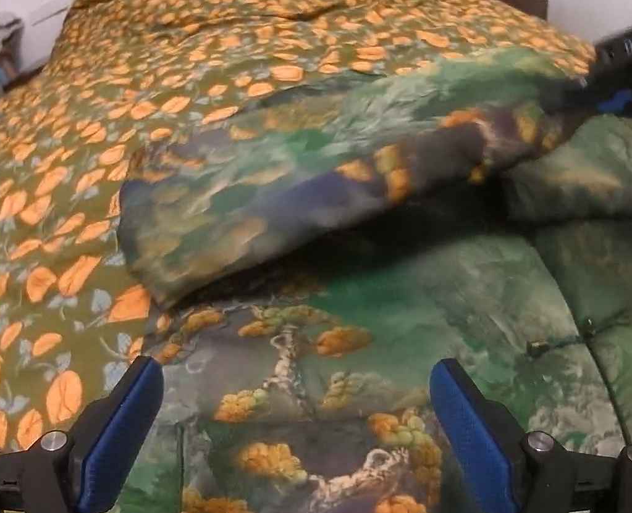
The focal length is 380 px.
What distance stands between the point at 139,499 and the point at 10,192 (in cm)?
48.7

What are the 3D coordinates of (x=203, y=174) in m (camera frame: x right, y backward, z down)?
(-0.078, -0.253, -0.057)

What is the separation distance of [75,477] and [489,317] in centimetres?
21.9

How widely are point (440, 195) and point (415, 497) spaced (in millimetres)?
220

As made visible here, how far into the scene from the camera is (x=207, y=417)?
0.175 m

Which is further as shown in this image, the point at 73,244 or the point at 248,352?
the point at 73,244

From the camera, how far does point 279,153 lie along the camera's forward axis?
245 millimetres

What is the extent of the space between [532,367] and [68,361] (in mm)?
302

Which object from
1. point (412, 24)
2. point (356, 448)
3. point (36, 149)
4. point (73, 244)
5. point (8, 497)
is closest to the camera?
point (8, 497)

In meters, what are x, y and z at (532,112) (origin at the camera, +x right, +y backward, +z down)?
(0.137, -0.199, -0.090)

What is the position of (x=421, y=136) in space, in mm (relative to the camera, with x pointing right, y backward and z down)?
(60, -204, -68)

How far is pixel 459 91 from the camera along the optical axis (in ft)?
0.699

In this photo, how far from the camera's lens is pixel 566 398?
6.63 inches

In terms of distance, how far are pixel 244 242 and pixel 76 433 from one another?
0.519 ft

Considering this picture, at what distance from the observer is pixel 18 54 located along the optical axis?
56.71 inches

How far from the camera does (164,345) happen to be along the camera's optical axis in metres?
0.213

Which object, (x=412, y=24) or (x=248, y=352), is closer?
(x=248, y=352)

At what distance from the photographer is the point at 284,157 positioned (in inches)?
9.45

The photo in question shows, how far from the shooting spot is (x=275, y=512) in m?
0.139

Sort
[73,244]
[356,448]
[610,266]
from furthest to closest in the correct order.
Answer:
[73,244] > [610,266] > [356,448]

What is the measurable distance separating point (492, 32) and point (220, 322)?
852mm

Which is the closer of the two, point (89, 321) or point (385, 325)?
point (385, 325)

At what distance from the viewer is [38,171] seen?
434 millimetres
